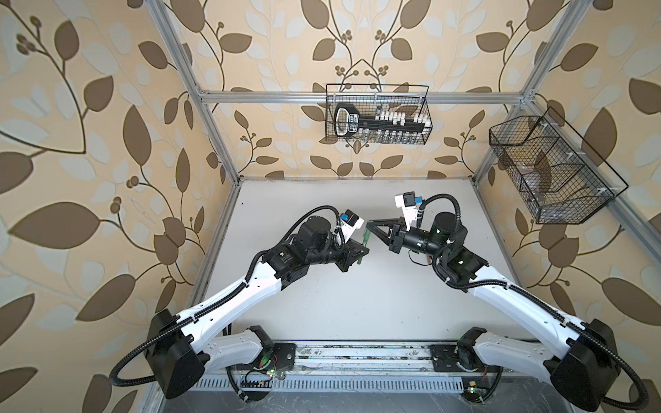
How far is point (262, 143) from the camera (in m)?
1.106
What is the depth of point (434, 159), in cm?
117.3
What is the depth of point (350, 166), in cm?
120.9
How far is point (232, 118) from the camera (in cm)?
101.7
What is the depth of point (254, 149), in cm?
113.5
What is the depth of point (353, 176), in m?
1.254
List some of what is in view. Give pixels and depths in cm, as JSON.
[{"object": "black tool with white bits", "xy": [348, 122], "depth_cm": 85.2}, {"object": "aluminium frame back bar", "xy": [319, 97], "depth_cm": 91.2}]
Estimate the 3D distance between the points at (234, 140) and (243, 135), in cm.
6.0
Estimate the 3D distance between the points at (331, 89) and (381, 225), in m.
0.568
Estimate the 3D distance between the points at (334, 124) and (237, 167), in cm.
61.0
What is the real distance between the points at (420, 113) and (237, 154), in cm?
81.2
